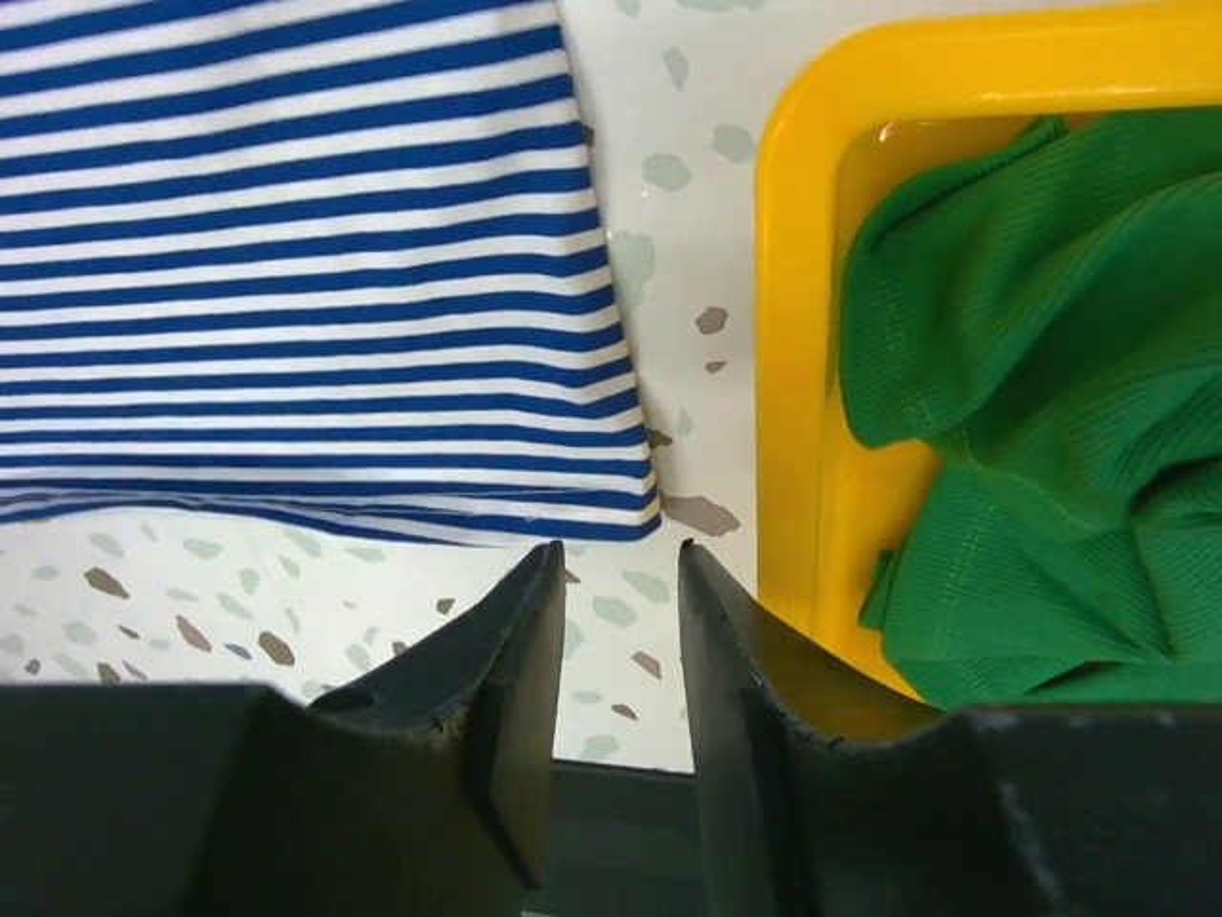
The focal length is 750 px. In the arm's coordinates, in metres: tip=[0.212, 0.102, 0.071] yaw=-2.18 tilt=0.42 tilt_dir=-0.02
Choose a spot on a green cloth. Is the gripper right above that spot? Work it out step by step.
Green cloth: at (1033, 300)
Going straight down, the gripper lands at: (679, 417)
Error right in the picture ≈ 0.068 m
Error up in the picture ≈ 0.051 m
Picture right, in the arm's axes = (cos(yaw), sin(yaw)) = (cos(-2.18), sin(-2.18)) = (-0.572, -0.820)
Picture up, in the arm's axes = (-sin(yaw), cos(yaw)) = (0.820, -0.572)
Move = error right · picture right + error up · picture up = 0.068 · (-0.572, -0.820) + 0.051 · (0.820, -0.572) = (0.003, -0.085) m
Goal = tip + move = (0.212, 0.102) + (0.003, -0.085) = (0.215, 0.017) m
Length of the move = √(0.003² + (-0.085)²) = 0.085 m
Lined up (within 0.02 m)? 0.085 ≥ 0.02, so no
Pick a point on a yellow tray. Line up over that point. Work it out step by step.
Yellow tray: at (944, 90)
Going straight down, the gripper lands at: (679, 417)
Error right in the picture ≈ 0.044 m
Error up in the picture ≈ 0.084 m
Picture right, in the arm's axes = (cos(yaw), sin(yaw)) = (cos(-2.18), sin(-2.18)) = (-0.572, -0.820)
Picture up, in the arm's axes = (-sin(yaw), cos(yaw)) = (0.820, -0.572)
Move = error right · picture right + error up · picture up = 0.044 · (-0.572, -0.820) + 0.084 · (0.820, -0.572) = (0.044, -0.084) m
Goal = tip + move = (0.212, 0.102) + (0.044, -0.084) = (0.256, 0.018) m
Length of the move = √(0.044² + (-0.084)²) = 0.095 m
Already lined up (within 0.02 m)? 0.095 ≥ 0.02, so no
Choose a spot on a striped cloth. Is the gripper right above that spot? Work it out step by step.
Striped cloth: at (308, 295)
Going straight down, the gripper lands at: (679, 417)
Error right in the picture ≈ -0.106 m
Error up in the picture ≈ 0.027 m
Picture right, in the arm's axes = (cos(yaw), sin(yaw)) = (cos(-2.18), sin(-2.18)) = (-0.572, -0.820)
Picture up, in the arm's axes = (-sin(yaw), cos(yaw)) = (0.820, -0.572)
Move = error right · picture right + error up · picture up = -0.106 · (-0.572, -0.820) + 0.027 · (0.820, -0.572) = (0.083, 0.071) m
Goal = tip + move = (0.212, 0.102) + (0.083, 0.071) = (0.295, 0.173) m
Length of the move = √(0.083² + 0.071²) = 0.109 m
Lined up (within 0.02 m)? 0.109 ≥ 0.02, so no
